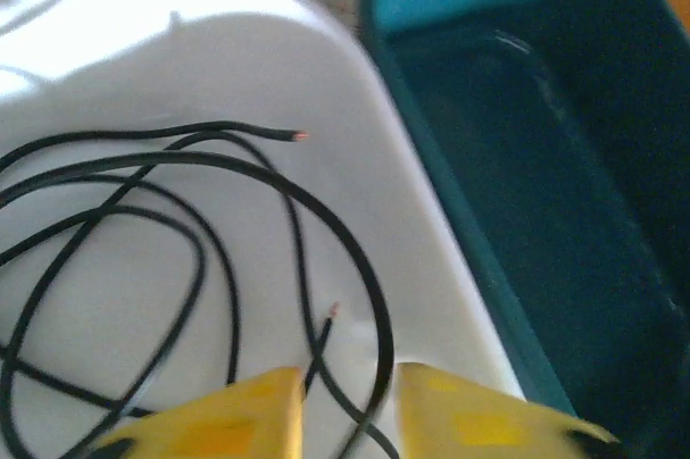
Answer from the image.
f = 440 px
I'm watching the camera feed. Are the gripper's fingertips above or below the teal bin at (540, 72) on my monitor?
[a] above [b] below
b
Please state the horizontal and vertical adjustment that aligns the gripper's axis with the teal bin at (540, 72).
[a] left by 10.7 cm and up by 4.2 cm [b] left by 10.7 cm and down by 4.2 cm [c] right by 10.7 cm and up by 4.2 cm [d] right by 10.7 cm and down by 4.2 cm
c
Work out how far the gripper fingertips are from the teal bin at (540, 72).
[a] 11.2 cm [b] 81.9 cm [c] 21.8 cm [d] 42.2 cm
c
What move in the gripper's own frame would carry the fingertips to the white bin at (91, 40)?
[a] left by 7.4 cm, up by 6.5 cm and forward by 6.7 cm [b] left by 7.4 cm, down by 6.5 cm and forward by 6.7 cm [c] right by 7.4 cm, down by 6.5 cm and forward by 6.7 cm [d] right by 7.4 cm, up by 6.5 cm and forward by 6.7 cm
a
